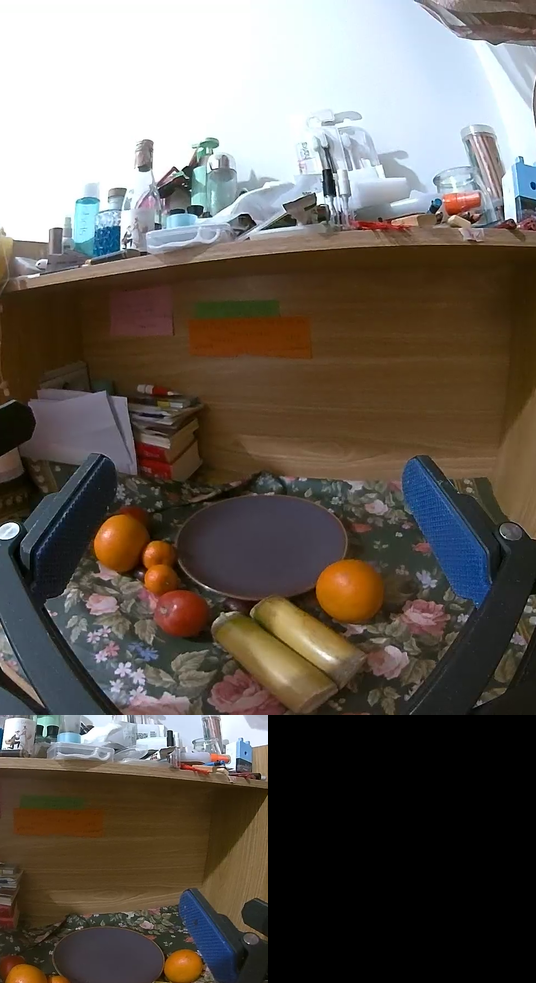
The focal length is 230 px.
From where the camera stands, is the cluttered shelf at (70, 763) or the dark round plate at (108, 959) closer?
cluttered shelf
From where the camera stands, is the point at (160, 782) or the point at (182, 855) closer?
point at (160, 782)
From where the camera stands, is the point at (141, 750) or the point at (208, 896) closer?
point at (141, 750)
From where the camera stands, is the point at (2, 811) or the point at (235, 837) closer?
point at (2, 811)
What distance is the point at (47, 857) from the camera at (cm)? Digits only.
50.3
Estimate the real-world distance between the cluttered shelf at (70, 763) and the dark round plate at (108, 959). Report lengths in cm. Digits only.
33.8
